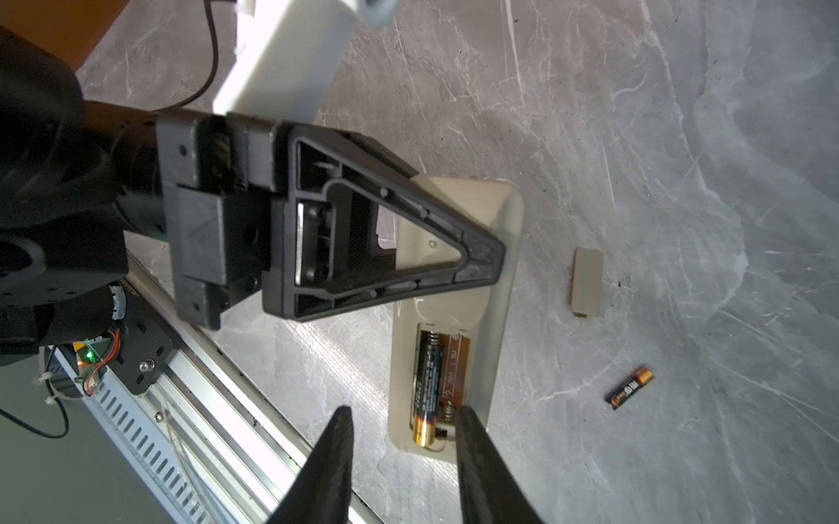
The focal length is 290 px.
Question: depth check: moving the loose battery to the remote control, does it go closer to the camera or farther from it? Format: JSON
Answer: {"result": "closer"}

Question: answer left or right: which way must the loose battery move to be horizontally centred in the image? Format: JSON
Answer: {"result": "left"}

Question: Is the gripper pointing at the remote control with an error of at most 2 cm? Format: JSON
Answer: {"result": false}

Question: Toward the loose battery in the image: is the remote control moved up or down? Format: JSON
Answer: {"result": "down"}

